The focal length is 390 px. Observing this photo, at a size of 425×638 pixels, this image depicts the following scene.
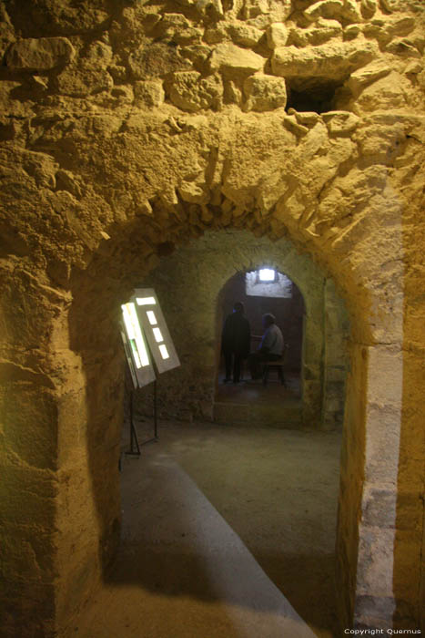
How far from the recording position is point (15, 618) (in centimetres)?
207

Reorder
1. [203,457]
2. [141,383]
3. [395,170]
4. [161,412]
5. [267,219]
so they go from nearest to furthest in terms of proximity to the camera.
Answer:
[395,170], [267,219], [141,383], [203,457], [161,412]

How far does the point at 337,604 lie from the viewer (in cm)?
238

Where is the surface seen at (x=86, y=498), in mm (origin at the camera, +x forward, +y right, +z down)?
(2273, -746, 1055)

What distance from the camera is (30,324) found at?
1967mm

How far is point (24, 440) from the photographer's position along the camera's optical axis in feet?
6.66

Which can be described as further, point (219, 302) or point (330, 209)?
point (219, 302)

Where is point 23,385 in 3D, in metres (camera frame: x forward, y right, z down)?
(2.01, -0.99, 0.35)

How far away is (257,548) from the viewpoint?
2963 millimetres

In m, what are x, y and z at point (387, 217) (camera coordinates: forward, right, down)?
(1.82, 0.83, -0.48)

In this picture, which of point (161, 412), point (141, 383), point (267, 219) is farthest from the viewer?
point (161, 412)

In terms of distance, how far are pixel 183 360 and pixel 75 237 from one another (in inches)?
171

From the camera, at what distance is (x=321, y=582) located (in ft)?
8.45

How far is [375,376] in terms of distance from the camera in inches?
74.5

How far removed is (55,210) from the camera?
75.1 inches

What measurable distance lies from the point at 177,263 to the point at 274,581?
14.5ft

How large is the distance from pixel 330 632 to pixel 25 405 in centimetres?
213

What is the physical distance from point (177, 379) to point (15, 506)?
4.14 metres

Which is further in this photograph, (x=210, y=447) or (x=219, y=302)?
(x=219, y=302)

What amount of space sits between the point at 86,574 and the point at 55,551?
401 millimetres

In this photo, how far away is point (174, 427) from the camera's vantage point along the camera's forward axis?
19.5 feet

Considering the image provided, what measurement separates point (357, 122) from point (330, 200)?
0.38 meters
